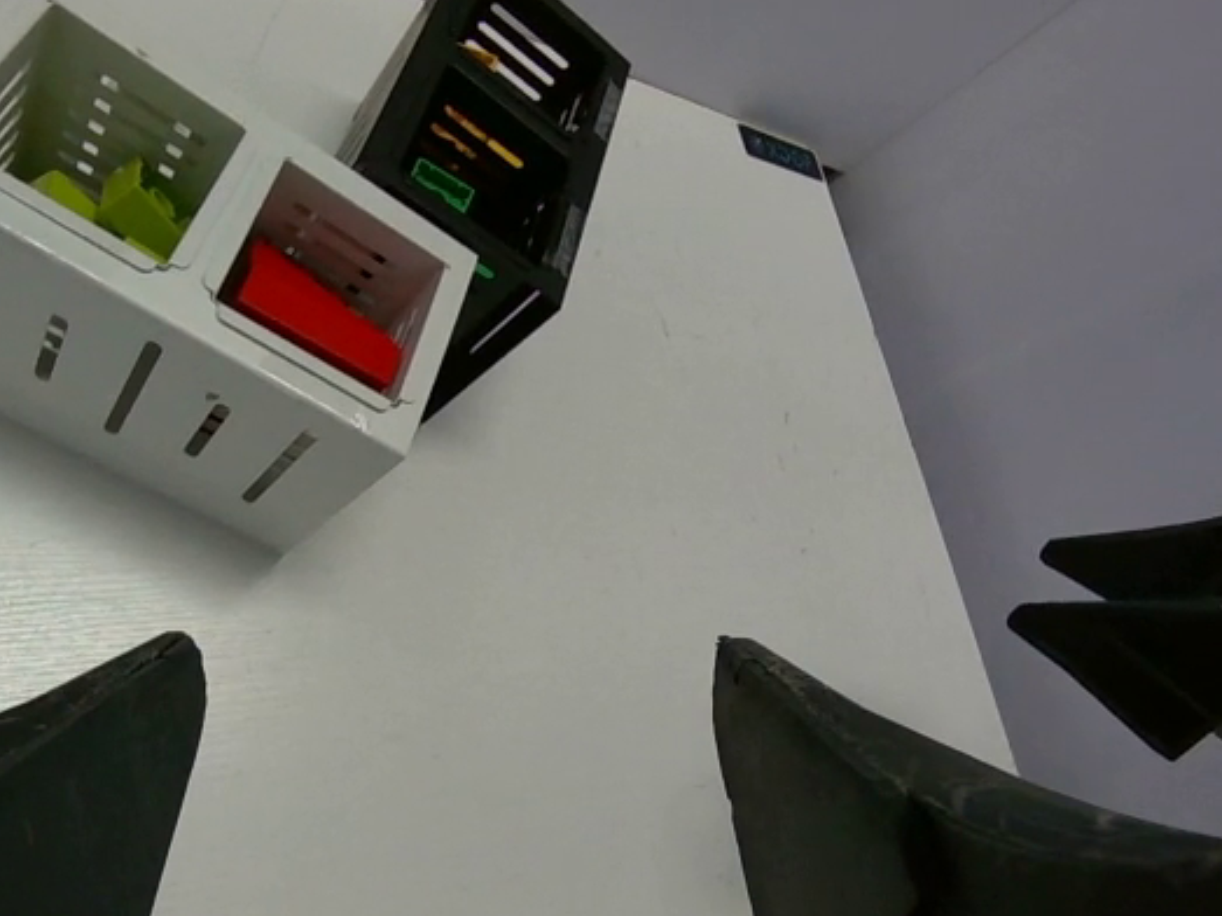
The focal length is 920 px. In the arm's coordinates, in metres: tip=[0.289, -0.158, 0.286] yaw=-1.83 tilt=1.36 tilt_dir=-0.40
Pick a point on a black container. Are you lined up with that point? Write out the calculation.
Black container: at (487, 118)
Spot straight below the gripper: (86, 834)
Offset right in the image ~ 0.093 m
Offset up in the image ~ 0.320 m
Image right, in the arm's axes = (cos(yaw), sin(yaw)) = (cos(-1.83), sin(-1.83)) = (-0.256, -0.967)
Image up, in the arm's axes = (-sin(yaw), cos(yaw)) = (0.967, -0.256)
Move = offset right * image right + offset up * image up = 0.093 * (-0.256, -0.967) + 0.320 * (0.967, -0.256) = (0.286, -0.172) m
Target = tip + move = (0.289, -0.158) + (0.286, -0.172) = (0.575, -0.330) m
Distance to move = sqrt(0.286**2 + (-0.172)**2) = 0.334 m
Lined up (within 0.02 m)? 0.334 >= 0.02, so no
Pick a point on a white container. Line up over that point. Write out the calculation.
White container: at (8, 300)
Spot straight below the gripper: (86, 834)
Offset right in the image ~ -0.076 m
Offset up in the image ~ 0.161 m
Image right, in the arm's axes = (cos(yaw), sin(yaw)) = (cos(-1.83), sin(-1.83)) = (-0.256, -0.967)
Image up, in the arm's axes = (-sin(yaw), cos(yaw)) = (0.967, -0.256)
Move = offset right * image right + offset up * image up = -0.076 * (-0.256, -0.967) + 0.161 * (0.967, -0.256) = (0.175, 0.032) m
Target = tip + move = (0.289, -0.158) + (0.175, 0.032) = (0.464, -0.126) m
Distance to move = sqrt(0.175**2 + 0.032**2) = 0.178 m
Lined up before moving (within 0.02 m)? 0.178 >= 0.02, so no
